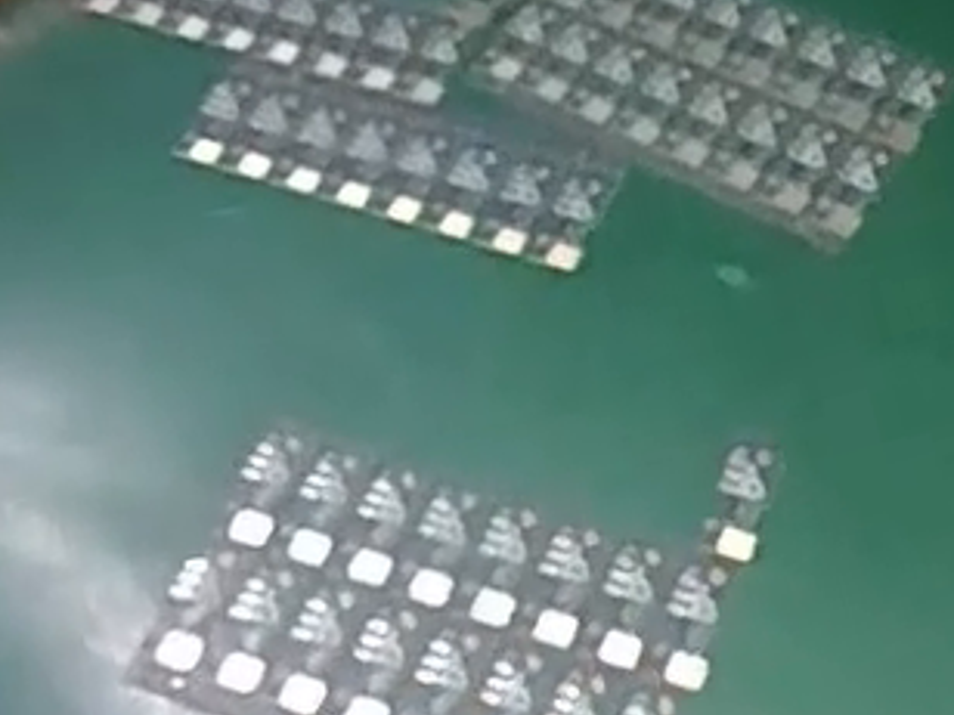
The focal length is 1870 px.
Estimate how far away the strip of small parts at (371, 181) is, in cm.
39.9
